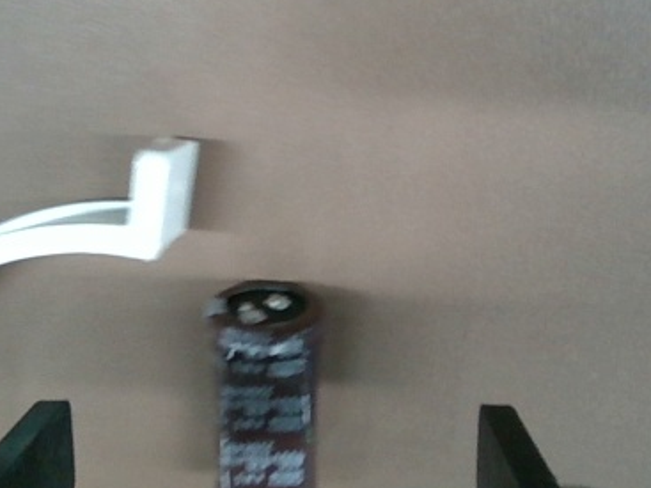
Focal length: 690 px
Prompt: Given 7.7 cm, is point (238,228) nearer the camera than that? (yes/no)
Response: no

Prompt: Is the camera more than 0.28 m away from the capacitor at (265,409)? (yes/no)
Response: no

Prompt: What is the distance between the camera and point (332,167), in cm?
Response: 17.8 cm

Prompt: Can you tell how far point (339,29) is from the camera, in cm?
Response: 16.5 cm

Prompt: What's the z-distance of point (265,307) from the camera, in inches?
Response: 6.9 in

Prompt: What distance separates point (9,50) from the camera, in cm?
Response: 17.0 cm

